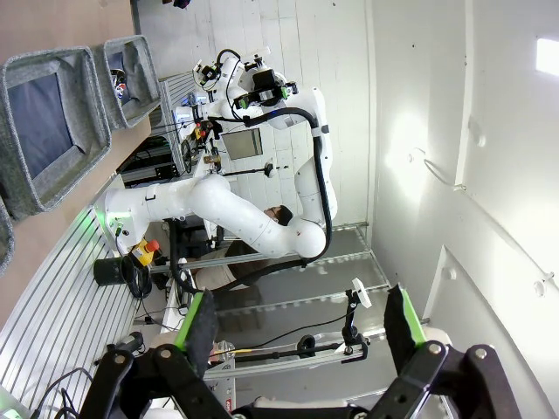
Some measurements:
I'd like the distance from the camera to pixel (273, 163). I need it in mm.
4118 mm

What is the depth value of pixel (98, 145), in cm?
56.1 cm

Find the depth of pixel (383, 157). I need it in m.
3.836 m

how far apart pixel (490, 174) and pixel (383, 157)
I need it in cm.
201.1 cm

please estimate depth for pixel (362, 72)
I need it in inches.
146.0 in

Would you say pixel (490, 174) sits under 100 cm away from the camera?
No

